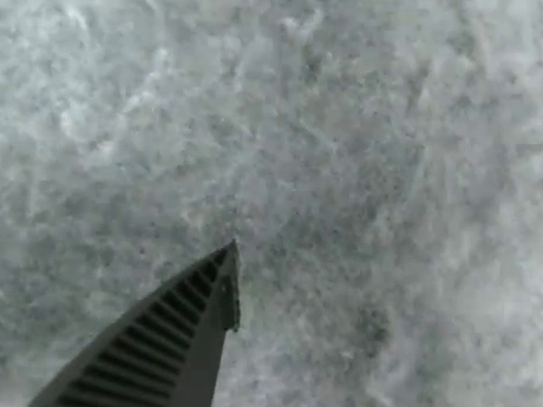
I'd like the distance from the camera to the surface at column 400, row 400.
0.145 meters
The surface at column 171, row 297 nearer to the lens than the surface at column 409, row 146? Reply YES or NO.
YES
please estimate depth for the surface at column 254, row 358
0.139 meters
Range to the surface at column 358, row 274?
0.143 meters
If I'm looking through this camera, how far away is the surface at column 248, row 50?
0.139 meters
